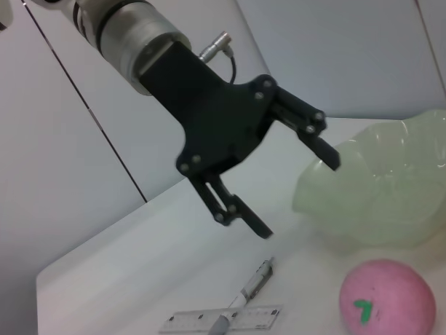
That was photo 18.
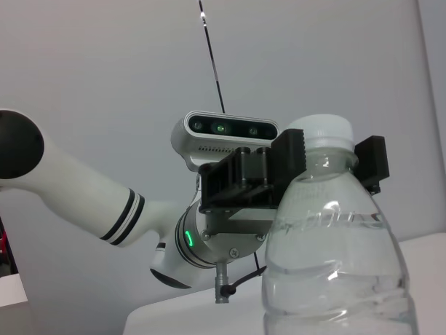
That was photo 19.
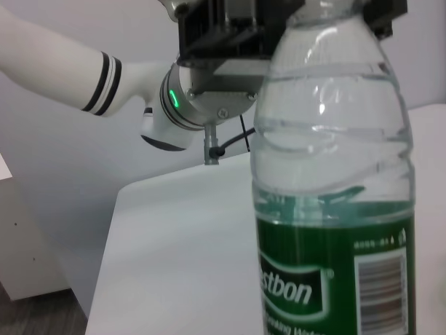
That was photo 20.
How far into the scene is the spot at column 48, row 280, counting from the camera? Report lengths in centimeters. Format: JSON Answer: {"result_cm": 174.3}
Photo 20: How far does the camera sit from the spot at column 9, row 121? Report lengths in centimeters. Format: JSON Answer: {"result_cm": 69.6}
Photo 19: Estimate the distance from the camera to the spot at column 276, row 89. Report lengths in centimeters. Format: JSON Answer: {"result_cm": 74.3}
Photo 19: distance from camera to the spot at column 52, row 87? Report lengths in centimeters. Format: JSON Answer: {"result_cm": 69.4}
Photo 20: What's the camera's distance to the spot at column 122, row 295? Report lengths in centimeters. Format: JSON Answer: {"result_cm": 49.8}
